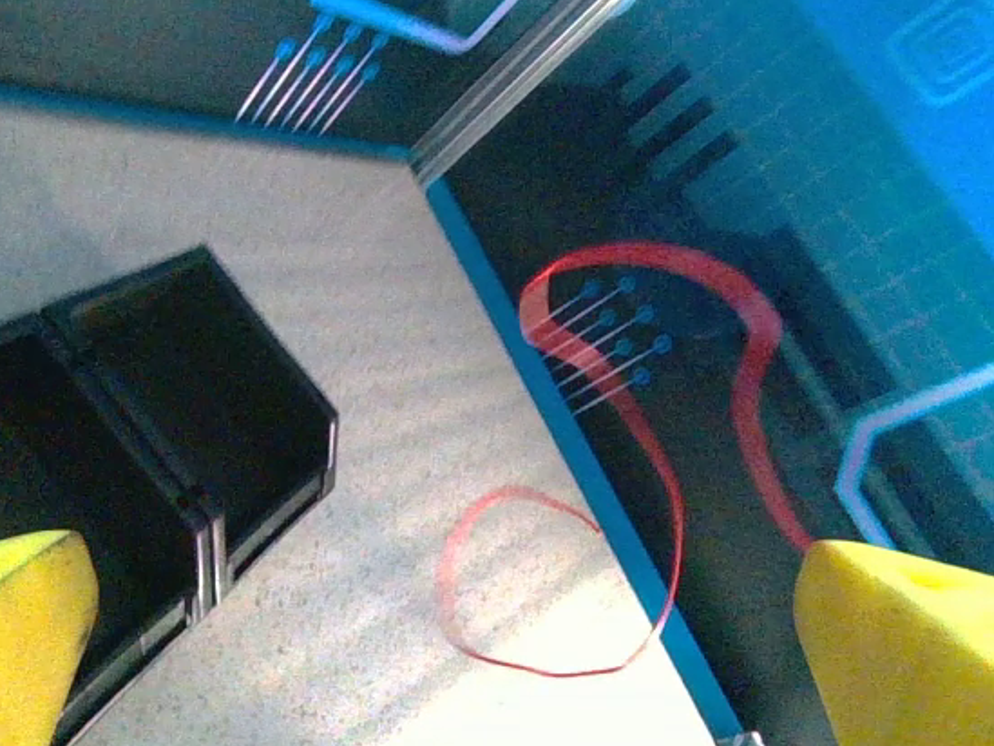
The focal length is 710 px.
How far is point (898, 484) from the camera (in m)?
0.619
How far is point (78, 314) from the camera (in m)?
0.369
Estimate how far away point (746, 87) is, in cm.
67.0
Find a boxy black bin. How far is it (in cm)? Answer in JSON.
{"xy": [172, 341], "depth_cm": 48.1}
